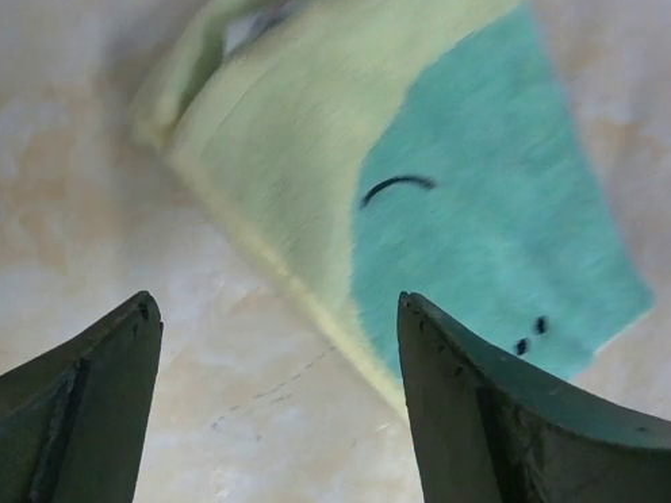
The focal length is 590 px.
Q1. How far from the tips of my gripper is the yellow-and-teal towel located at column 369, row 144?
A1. Close to 84 millimetres.

